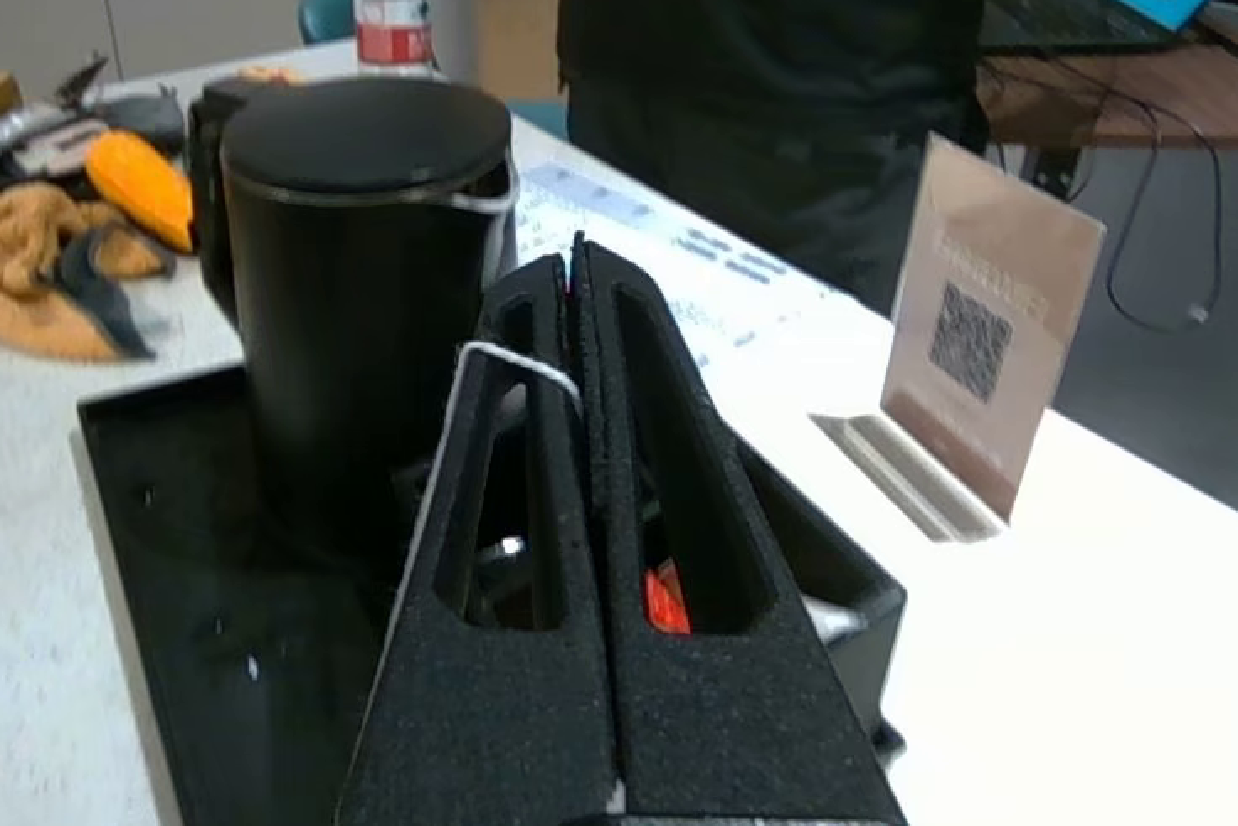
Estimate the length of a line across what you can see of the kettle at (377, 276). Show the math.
Real span ≈ 17.1 cm
Edge pixels: (357, 77), (398, 467)
Apparent span = √((398 - 357)² + (467 - 77)²) = 392 px
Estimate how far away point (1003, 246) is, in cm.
46.5
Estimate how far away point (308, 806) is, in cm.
38.5
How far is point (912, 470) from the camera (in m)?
0.531
